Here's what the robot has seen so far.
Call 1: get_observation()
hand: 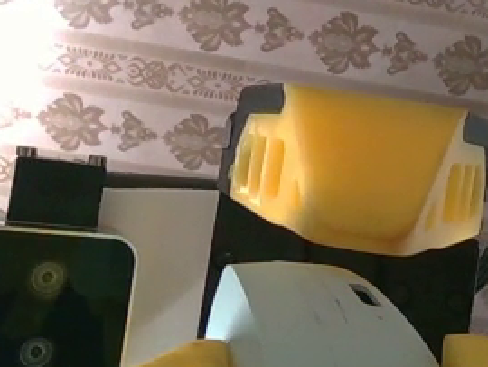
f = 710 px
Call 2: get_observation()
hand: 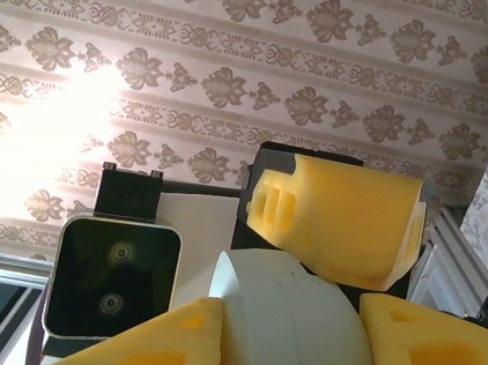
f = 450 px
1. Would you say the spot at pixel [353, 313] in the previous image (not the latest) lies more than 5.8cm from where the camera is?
Yep.
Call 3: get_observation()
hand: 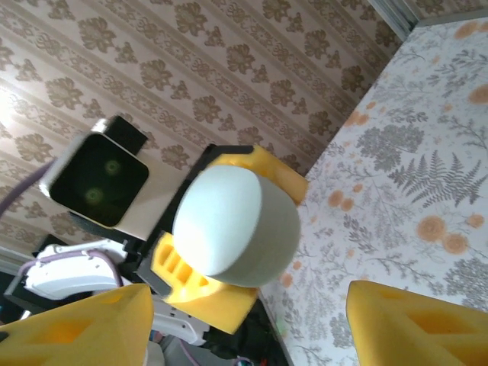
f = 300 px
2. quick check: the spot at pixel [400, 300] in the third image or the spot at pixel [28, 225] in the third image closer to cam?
The spot at pixel [400, 300] in the third image.
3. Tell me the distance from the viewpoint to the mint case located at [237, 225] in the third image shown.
About 10.1cm.
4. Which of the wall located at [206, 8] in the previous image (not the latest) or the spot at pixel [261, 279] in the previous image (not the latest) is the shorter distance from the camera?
The spot at pixel [261, 279] in the previous image (not the latest).
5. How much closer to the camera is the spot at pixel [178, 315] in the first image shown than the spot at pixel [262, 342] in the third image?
36.1cm.
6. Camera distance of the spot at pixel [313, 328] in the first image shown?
About 8.5cm.
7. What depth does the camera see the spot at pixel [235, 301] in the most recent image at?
About 11.6cm.
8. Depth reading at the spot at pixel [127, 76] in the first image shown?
About 75.8cm.
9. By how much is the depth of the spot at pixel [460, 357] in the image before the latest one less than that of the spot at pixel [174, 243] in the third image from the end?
12.6cm.
